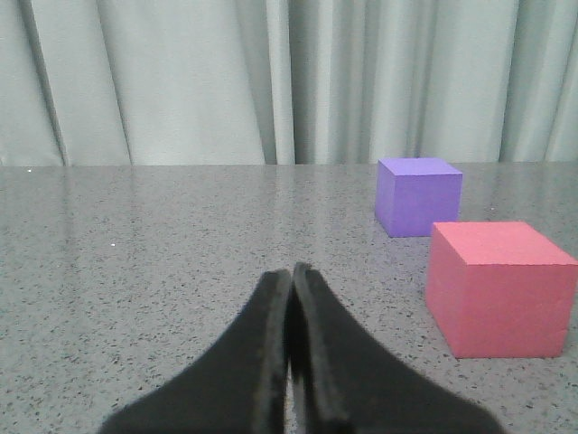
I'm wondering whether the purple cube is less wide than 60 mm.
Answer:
No
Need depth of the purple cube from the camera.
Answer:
Approximately 394 mm
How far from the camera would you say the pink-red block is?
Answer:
Approximately 237 mm
